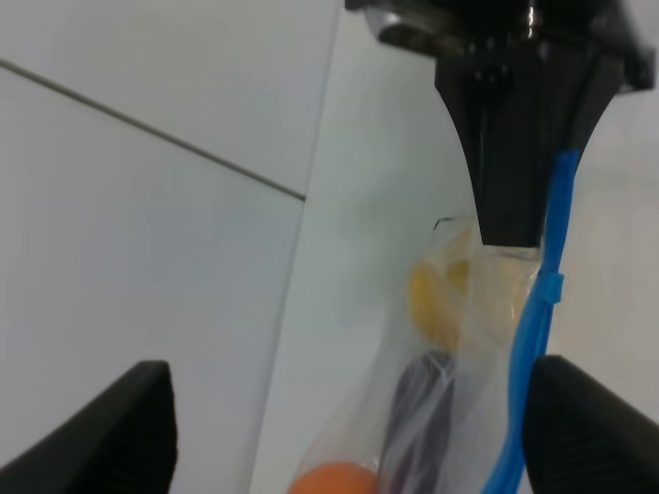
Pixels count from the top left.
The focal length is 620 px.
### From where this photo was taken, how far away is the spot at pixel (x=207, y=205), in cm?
63.0 centimetres from the camera.

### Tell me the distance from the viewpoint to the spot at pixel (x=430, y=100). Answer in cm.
The camera is 53.0 centimetres from the spot at pixel (x=430, y=100).

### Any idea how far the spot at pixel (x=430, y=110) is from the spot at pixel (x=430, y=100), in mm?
About 10 millimetres.

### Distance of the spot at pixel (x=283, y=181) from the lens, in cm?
Maybe 68.9 centimetres.

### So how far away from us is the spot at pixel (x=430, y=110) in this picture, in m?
Approximately 0.527 metres.

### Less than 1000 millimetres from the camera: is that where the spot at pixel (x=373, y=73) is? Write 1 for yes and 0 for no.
1

